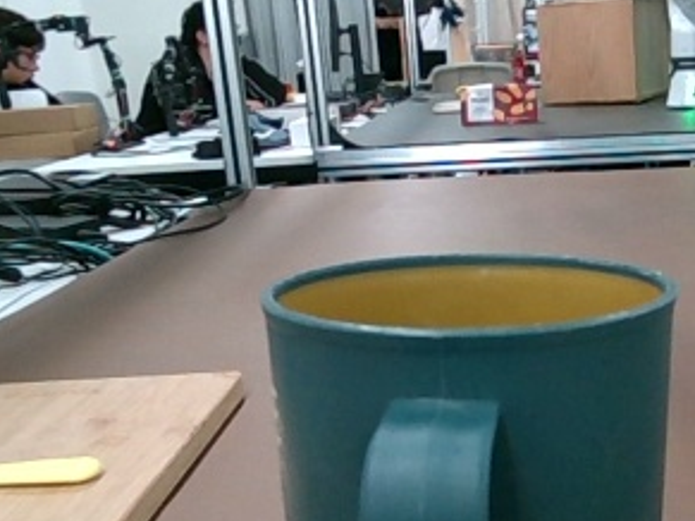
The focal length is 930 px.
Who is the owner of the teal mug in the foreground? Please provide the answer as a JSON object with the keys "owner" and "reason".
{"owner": null, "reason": "The owner of the mug cannot be determined from the photo."}
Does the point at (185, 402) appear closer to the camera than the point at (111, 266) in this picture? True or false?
true
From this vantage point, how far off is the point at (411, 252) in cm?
about 104.2 centimetres
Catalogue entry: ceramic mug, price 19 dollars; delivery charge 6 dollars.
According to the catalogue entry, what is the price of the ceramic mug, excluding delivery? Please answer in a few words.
19 dollars.
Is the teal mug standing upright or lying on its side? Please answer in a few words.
Standing upright.
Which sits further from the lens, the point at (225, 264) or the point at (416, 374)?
the point at (225, 264)
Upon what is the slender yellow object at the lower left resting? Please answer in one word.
Board
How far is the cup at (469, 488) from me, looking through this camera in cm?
about 12.1 centimetres
